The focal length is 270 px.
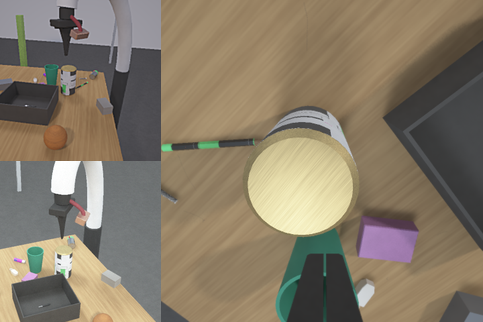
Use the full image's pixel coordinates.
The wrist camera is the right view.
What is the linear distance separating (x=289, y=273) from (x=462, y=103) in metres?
0.214

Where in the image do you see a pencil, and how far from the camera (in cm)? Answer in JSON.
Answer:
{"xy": [210, 144], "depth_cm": 26.1}

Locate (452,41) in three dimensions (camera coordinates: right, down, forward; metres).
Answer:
(0.114, -0.105, 0.241)

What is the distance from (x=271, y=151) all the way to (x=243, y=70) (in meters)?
0.136

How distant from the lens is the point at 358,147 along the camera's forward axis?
0.883ft

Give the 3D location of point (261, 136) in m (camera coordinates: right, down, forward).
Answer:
(-0.059, -0.024, 0.265)

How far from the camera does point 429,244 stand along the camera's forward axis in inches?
11.92

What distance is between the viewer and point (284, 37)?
239mm

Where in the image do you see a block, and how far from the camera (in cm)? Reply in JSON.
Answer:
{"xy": [386, 239], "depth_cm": 27.7}

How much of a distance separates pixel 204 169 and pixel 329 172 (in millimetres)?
178

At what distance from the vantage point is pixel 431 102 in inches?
8.02

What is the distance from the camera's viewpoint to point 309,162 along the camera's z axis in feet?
0.478

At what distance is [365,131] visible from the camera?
0.265m

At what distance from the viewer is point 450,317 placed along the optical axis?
1.045 ft

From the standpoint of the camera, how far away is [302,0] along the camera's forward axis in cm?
23.1

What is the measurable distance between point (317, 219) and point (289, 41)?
16.4 cm

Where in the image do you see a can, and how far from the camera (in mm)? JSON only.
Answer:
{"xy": [302, 174], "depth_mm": 148}
